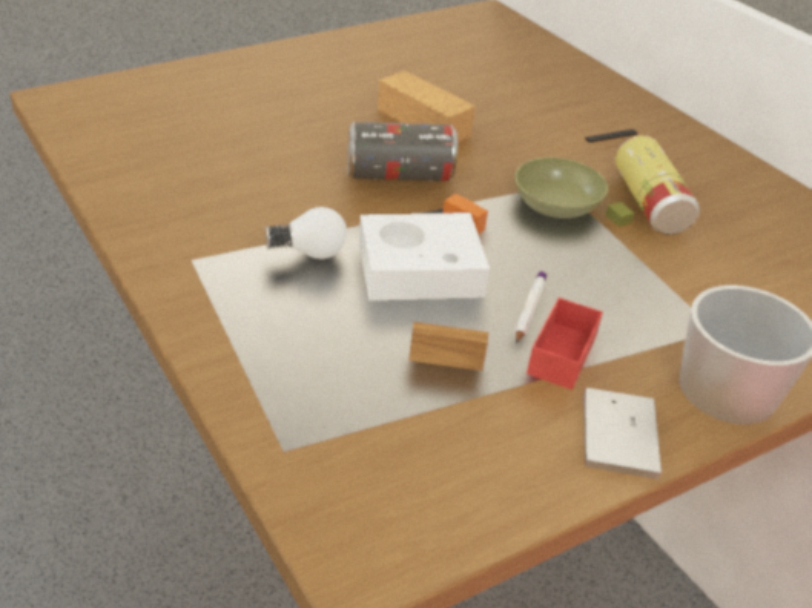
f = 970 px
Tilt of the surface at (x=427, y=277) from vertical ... 3°
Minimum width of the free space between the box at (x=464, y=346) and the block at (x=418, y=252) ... 7 cm
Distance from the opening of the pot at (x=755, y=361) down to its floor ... 7 cm
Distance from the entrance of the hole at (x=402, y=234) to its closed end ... 2 cm
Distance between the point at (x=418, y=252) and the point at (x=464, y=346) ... 13 cm
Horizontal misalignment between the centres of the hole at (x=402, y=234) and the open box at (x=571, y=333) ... 20 cm
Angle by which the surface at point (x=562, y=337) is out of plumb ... 90°
